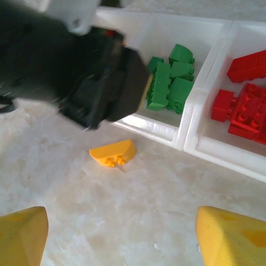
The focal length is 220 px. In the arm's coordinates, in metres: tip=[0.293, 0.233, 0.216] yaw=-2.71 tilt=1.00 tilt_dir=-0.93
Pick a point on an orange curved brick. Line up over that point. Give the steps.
Orange curved brick: at (113, 153)
Where the gripper would land: (173, 244)
Error right in the image ≈ -0.065 m
Error up in the image ≈ 0.115 m
Image right, in the arm's axes = (cos(yaw), sin(yaw)) = (cos(-2.71), sin(-2.71)) = (-0.908, -0.418)
Image up, in the arm's axes = (-sin(yaw), cos(yaw)) = (0.418, -0.908)
Move = error right × image right + error up × image up = -0.065 × (-0.908, -0.418) + 0.115 × (0.418, -0.908) = (0.107, -0.077) m
New position = tip + move = (0.293, 0.233) + (0.107, -0.077) = (0.400, 0.156) m
Length of the move = √(0.107² + (-0.077)²) = 0.132 m
Lined up before moving (within 0.02 m)? 0.132 ≥ 0.02, so no
